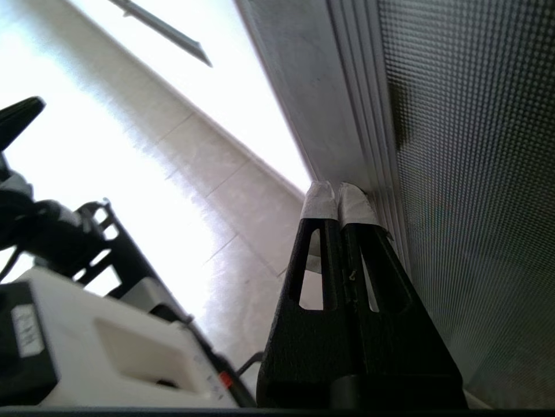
does the camera sit more than 4 ft from the spot at pixel (163, 112)
(Y/N)
Answer: Y
Of the spot at pixel (253, 320) and the spot at pixel (171, 168), which is a longer way from the camera?
Answer: the spot at pixel (171, 168)
Is the spot at pixel (99, 158) set back farther from the camera than the spot at pixel (232, 272)? (Y/N)
Answer: Y
Is the separation between the spot at pixel (243, 350) and the camera under 1.9 ft? (Y/N)
Answer: N
Tell me how far into the scene the spot at pixel (101, 76) sits, measured from the camera. Report lengths in feet.
Answer: 9.6 ft
how far the spot at pixel (232, 272) from the spot at pixel (101, 76)
Report lengths in feet.
Answer: 7.0 ft
